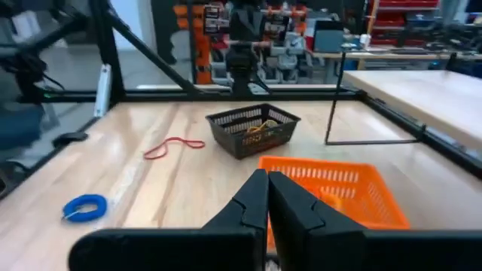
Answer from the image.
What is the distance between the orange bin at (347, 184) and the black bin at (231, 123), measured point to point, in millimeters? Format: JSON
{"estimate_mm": 261}

